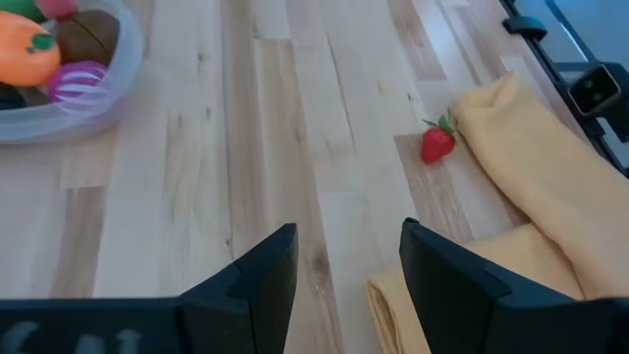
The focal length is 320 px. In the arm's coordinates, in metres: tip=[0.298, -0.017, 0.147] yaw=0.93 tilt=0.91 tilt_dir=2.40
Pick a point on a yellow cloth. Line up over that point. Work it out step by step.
Yellow cloth: pixel (555, 178)
Going straight down, the gripper lands at: (308, 312)
Error right in the image ≈ 0.234 m
Error up in the image ≈ 0.118 m
Image right, in the arm's axes = (cos(yaw), sin(yaw)) = (cos(0.93), sin(0.93)) = (0.598, 0.802)
Image up, in the arm's axes = (-sin(yaw), cos(yaw)) = (-0.802, 0.598)
Move = error right · image right + error up · image up = 0.234 · (0.598, 0.802) + 0.118 · (-0.802, 0.598) = (0.045, 0.258) m
New position = tip + move = (0.298, -0.017) + (0.045, 0.258) = (0.343, 0.241) m
Length of the move = √(0.045² + 0.258²) = 0.262 m
Lined up before moving (within 0.02 m)? 0.262 ≥ 0.02, so no
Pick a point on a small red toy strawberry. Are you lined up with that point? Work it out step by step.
Small red toy strawberry: pixel (439, 142)
Going straight down, the gripper lands at: (308, 312)
Error right in the image ≈ 0.118 m
Error up in the image ≈ 0.146 m
Image right, in the arm's axes = (cos(yaw), sin(yaw)) = (cos(0.93), sin(0.93)) = (0.598, 0.802)
Image up, in the arm's axes = (-sin(yaw), cos(yaw)) = (-0.802, 0.598)
Move = error right · image right + error up · image up = 0.118 · (0.598, 0.802) + 0.146 · (-0.802, 0.598) = (-0.047, 0.182) m
New position = tip + move = (0.298, -0.017) + (-0.047, 0.182) = (0.251, 0.165) m
Length of the move = √((-0.047)² + 0.182²) = 0.188 m
Lined up (within 0.02 m)? 0.188 ≥ 0.02, so no
